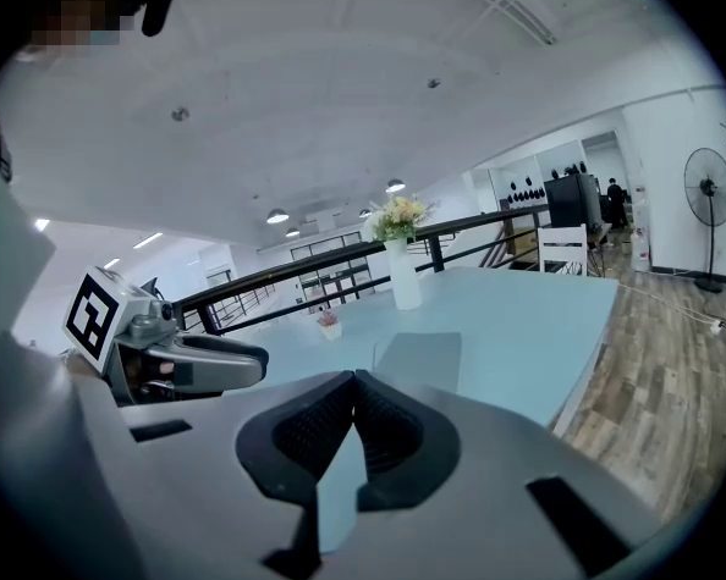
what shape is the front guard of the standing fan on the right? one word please round
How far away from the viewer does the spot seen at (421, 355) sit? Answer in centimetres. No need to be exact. 35 cm.
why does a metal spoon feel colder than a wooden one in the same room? metal conducts heat away from your hand faster than wood does.
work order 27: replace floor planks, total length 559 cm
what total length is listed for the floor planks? 559 cm
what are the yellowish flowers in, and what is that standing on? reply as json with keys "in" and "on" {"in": "tall white vase", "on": "pale blue table"}
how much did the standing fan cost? can't tell from the photo
